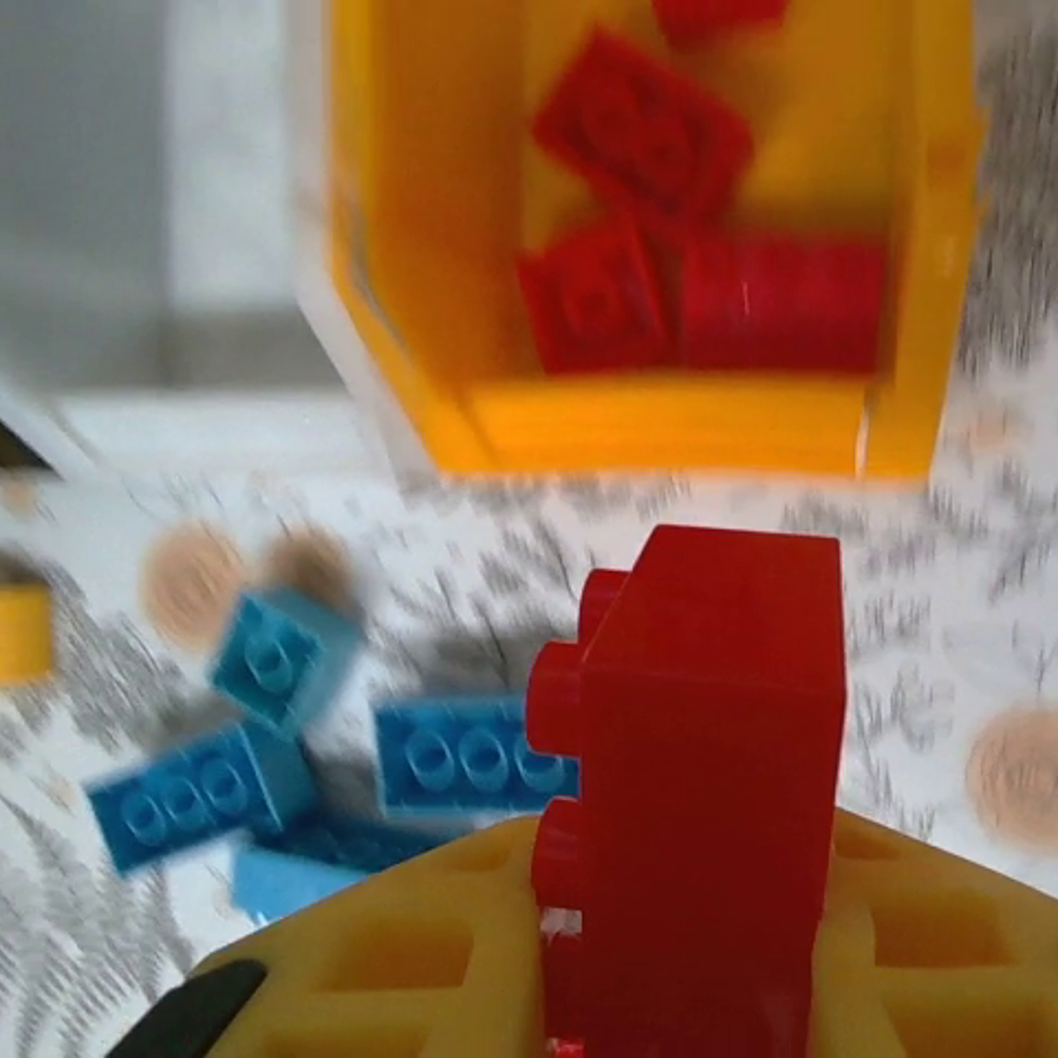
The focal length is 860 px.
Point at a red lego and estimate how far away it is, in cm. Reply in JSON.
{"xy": [633, 126], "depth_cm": 21.1}
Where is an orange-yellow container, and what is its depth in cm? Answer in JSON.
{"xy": [854, 93], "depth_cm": 21.9}
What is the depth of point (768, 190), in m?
0.225
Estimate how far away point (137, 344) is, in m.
0.261
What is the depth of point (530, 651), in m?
0.251
